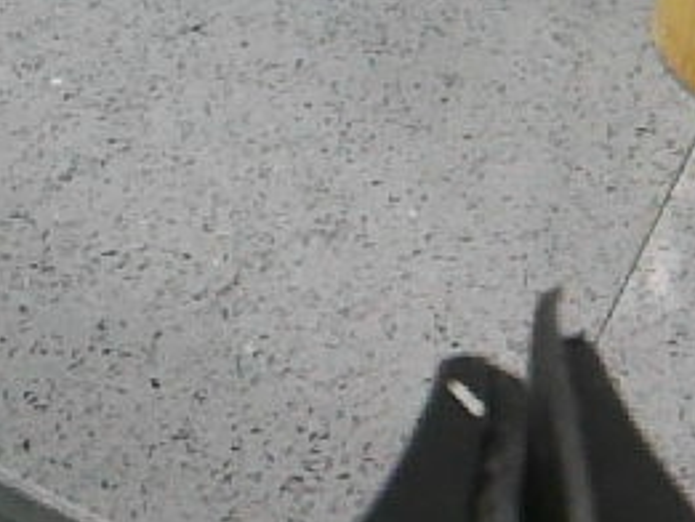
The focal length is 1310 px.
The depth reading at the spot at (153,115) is 0.42m.
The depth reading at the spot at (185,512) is 0.35m.
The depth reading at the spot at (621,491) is 0.09m.
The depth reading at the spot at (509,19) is 0.43m.
